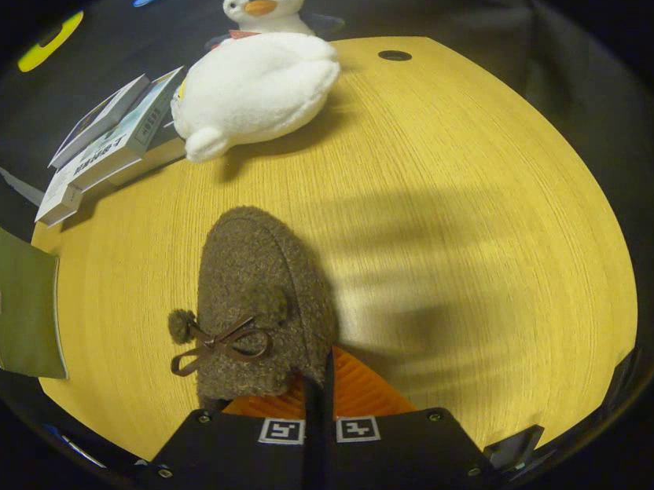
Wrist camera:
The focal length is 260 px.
How far away from the viewer does the spot at pixel [429, 378] sit? 152 mm
is there a wooden table here
(Y/N) Y
i need the depth for the brown felt shoe at [261, 302]
Answer "missing" if you can't see it. 121 mm
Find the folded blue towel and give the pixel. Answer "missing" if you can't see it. missing
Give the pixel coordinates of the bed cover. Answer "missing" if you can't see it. missing
